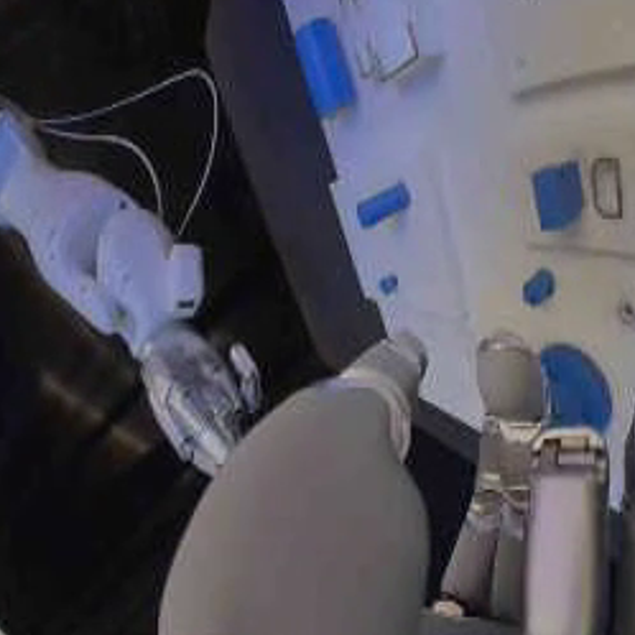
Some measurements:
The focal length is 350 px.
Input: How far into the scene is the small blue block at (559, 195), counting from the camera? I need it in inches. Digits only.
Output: 4.9
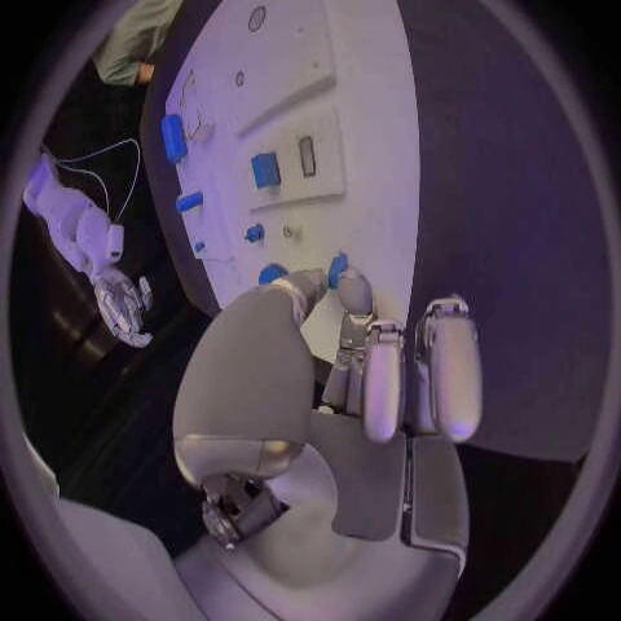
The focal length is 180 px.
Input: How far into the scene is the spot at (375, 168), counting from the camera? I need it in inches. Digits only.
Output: 3.9
